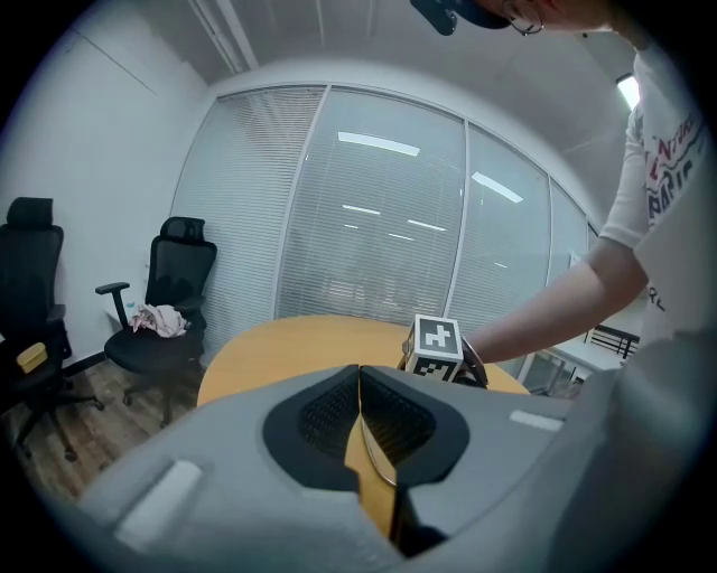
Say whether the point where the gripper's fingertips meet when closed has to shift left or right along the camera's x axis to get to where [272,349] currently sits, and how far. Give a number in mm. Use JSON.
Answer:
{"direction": "left", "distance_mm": 262}

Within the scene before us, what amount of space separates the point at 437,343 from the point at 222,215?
141.0 centimetres

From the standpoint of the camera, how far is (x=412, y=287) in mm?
1047

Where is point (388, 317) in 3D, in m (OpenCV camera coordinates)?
(0.187, 0.219, 1.060)

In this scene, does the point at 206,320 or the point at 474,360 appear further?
the point at 206,320

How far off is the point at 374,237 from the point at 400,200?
296mm

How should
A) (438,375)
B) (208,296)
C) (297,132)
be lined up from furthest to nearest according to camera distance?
(208,296) → (297,132) → (438,375)

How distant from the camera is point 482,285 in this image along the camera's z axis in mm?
1062

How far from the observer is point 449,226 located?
1.017 meters

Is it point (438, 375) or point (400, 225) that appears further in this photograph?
point (400, 225)

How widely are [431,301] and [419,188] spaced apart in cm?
75.2

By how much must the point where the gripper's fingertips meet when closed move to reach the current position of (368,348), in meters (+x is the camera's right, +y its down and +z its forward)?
(0.025, 0.188, 0.488)

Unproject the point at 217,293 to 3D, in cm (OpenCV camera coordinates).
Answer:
(-101.5, 7.6, 100.7)

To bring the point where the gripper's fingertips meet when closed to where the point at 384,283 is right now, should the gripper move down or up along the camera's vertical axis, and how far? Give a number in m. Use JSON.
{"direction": "up", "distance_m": 0.051}

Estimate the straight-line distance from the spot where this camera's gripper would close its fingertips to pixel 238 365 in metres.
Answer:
0.402

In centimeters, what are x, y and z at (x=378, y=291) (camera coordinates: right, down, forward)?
(11.9, 5.1, 104.1)

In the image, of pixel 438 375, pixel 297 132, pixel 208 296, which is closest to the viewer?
pixel 438 375

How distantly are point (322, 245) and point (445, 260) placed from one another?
79.9 centimetres

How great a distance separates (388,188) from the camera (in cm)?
98.0

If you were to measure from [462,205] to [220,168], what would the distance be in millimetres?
1782

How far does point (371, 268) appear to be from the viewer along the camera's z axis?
102.6 cm

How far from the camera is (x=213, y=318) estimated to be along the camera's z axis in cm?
102.3

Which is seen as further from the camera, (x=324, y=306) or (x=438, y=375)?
(x=324, y=306)

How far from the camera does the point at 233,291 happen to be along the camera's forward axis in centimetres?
101.2

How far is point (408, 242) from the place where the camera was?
101.8 centimetres

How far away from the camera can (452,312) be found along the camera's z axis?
1067mm

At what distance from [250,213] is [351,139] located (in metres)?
0.839
